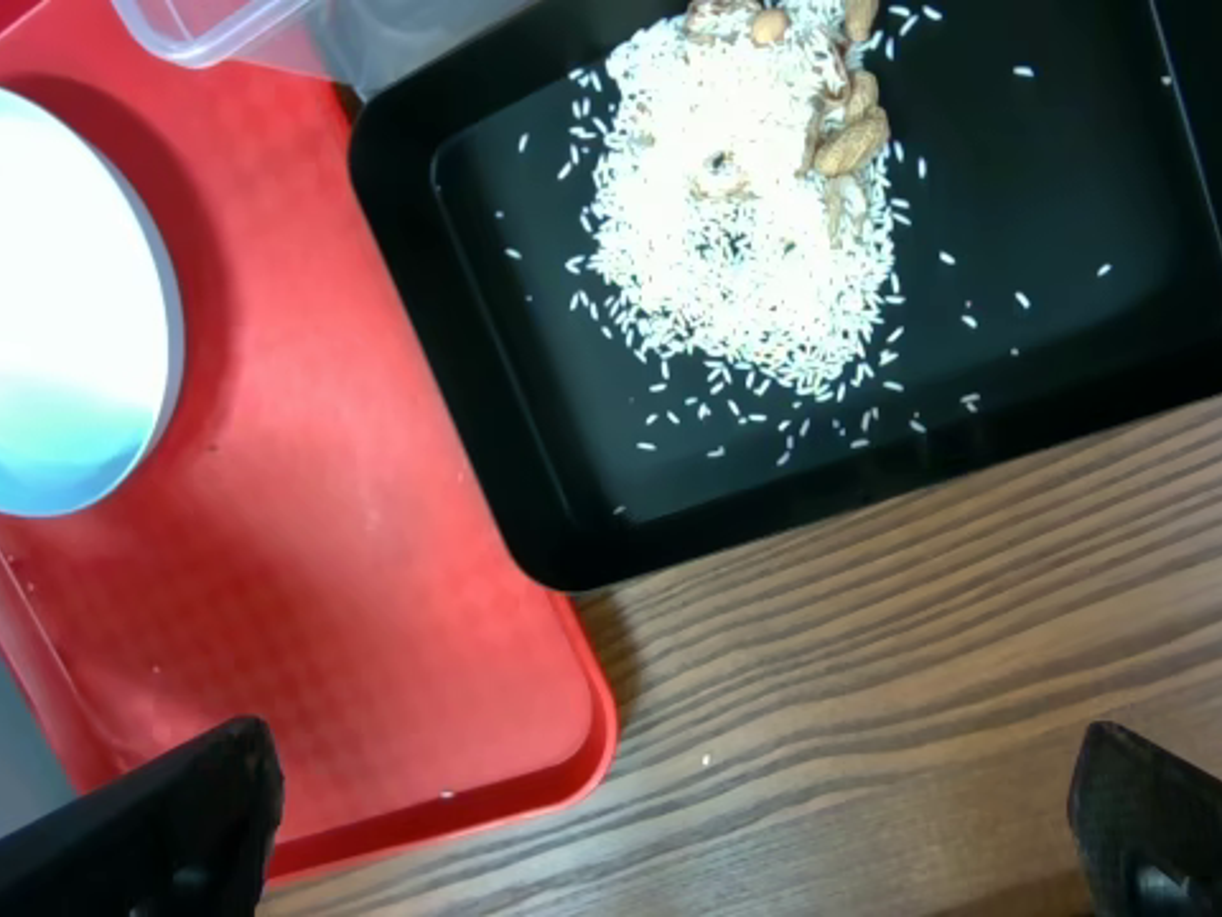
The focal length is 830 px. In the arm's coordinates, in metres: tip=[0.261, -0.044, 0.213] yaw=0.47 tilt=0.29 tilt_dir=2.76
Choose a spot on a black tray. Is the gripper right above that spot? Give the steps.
Black tray: pixel (1121, 161)
Spot straight below the gripper: (794, 429)
Offset right in the picture ≈ 0.102 m
Offset up in the picture ≈ 0.093 m
Picture right, in the arm's axes = (cos(yaw), sin(yaw)) = (cos(0.47), sin(0.47)) = (0.892, 0.453)
Picture up, in the arm's axes = (-sin(yaw), cos(yaw)) = (-0.453, 0.892)
Move = offset right × picture right + offset up × picture up = 0.102 × (0.892, 0.453) + 0.093 × (-0.453, 0.892) = (0.049, 0.129) m
Goal = tip + move = (0.261, -0.044) + (0.049, 0.129) = (0.310, 0.085) m
Distance to move = √(0.049² + 0.129²) = 0.138 m
Lined up (within 0.02 m)? 0.138 ≥ 0.02, so no
